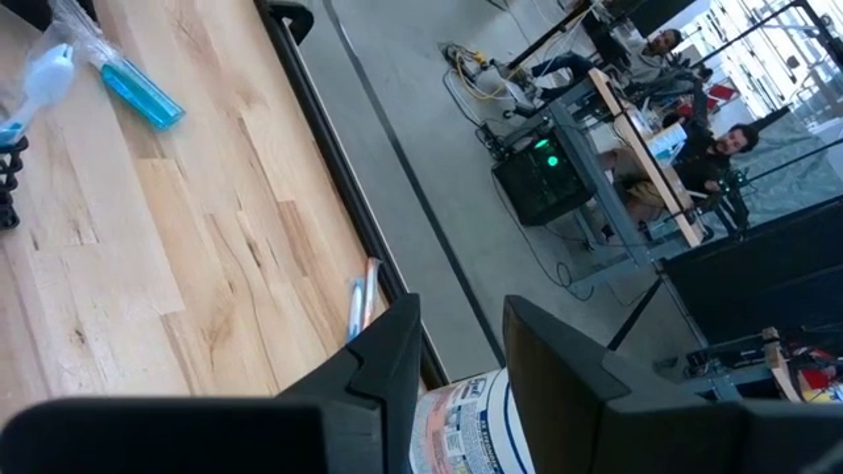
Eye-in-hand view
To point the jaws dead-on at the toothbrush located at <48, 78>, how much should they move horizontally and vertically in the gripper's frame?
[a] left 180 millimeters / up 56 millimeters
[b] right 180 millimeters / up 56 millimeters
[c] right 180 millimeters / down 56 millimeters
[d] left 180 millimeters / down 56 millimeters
a
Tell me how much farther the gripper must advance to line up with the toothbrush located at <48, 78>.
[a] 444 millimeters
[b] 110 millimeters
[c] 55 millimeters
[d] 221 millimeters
b
